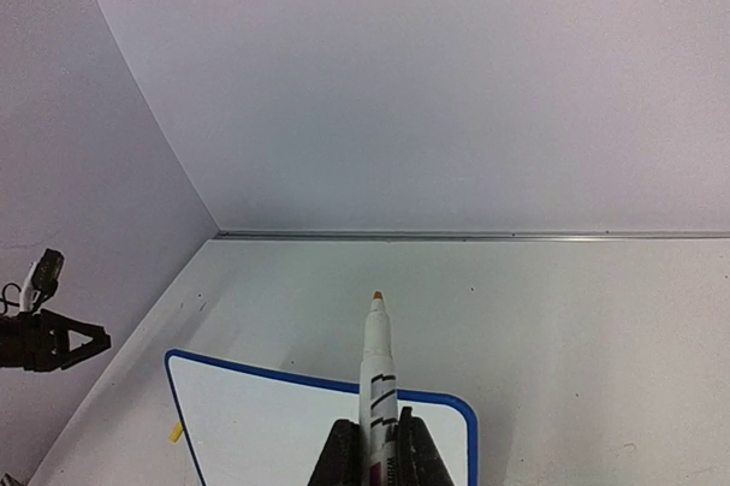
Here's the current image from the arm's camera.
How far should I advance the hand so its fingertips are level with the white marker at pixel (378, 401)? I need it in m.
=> 0.006 m.
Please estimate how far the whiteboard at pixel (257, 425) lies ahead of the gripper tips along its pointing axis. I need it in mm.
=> 142 mm.
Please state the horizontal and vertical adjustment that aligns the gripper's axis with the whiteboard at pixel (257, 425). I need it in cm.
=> 10.1 cm to the left and 19.7 cm down.
